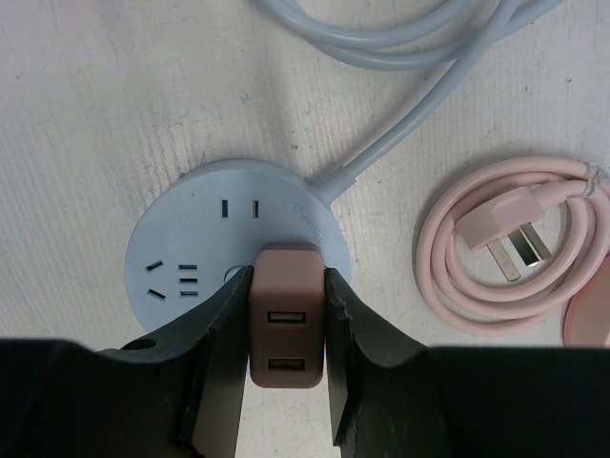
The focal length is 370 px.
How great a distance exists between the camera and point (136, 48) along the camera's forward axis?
0.16 m

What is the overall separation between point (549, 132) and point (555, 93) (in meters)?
0.02

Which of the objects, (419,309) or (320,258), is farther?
(419,309)

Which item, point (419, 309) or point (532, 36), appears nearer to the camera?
point (532, 36)

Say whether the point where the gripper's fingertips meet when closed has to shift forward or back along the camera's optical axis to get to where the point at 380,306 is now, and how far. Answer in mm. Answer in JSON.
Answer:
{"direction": "forward", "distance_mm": 60}

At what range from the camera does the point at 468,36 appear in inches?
6.72

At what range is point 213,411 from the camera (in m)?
0.07

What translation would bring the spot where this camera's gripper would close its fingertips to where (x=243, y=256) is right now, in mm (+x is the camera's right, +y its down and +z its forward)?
(-21, -7, 13)

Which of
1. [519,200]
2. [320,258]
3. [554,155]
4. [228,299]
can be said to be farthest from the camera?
[554,155]

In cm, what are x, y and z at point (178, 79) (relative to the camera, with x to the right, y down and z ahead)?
(-5.6, -6.9, 16.5)

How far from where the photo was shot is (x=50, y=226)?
180mm

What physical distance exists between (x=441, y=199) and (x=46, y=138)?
0.615 feet

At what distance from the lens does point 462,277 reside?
0.20 m

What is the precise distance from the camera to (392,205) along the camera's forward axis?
0.19m

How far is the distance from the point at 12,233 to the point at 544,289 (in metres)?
0.28

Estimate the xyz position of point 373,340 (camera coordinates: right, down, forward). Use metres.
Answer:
(0.014, 0.022, 0.078)

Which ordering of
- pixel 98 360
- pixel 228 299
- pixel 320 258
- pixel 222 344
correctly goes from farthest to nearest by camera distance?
1. pixel 320 258
2. pixel 228 299
3. pixel 222 344
4. pixel 98 360

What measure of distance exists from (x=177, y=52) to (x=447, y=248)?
6.29 inches

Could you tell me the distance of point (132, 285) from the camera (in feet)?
0.53

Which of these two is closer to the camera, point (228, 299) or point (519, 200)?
point (228, 299)

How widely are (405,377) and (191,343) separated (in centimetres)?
5.0

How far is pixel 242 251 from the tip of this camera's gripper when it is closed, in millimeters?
26

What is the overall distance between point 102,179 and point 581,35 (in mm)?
237

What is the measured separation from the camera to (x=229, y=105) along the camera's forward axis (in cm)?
17.0

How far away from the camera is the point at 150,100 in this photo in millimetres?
167

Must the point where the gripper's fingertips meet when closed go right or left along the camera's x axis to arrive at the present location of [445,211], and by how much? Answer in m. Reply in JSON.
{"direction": "right", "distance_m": 0.076}

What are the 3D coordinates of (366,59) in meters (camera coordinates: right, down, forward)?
(0.027, -0.078, 0.167)
